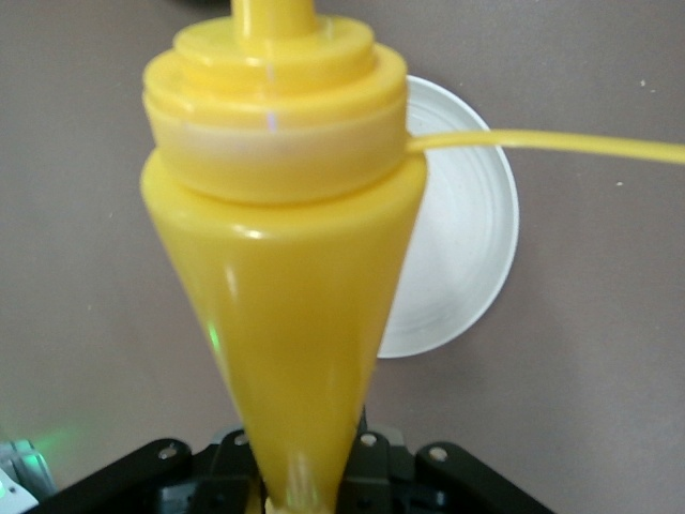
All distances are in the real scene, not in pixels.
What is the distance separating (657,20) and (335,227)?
0.27 metres

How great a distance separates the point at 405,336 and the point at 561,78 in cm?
19.8

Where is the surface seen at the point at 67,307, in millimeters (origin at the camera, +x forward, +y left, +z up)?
(447, 302, -53)

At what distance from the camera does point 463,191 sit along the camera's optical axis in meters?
0.28

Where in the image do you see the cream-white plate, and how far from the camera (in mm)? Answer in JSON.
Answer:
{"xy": [461, 246], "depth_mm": 287}

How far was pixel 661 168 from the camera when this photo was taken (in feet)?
0.81

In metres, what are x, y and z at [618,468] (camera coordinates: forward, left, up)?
(0.290, -0.193, -0.148)

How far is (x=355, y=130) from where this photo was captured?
0.10 meters

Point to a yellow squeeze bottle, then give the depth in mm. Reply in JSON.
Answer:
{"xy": [284, 268], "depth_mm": 79}

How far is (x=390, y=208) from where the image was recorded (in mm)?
129

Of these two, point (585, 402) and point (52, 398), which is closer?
point (585, 402)

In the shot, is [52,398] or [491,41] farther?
[52,398]

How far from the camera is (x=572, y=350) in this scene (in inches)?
11.20

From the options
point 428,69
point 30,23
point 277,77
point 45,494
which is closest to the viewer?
point 277,77

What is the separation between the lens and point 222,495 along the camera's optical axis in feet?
0.29

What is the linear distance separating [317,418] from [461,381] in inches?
9.64

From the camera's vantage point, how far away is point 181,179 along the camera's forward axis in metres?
0.08

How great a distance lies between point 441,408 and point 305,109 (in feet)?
0.99

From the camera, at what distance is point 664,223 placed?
25.1 centimetres
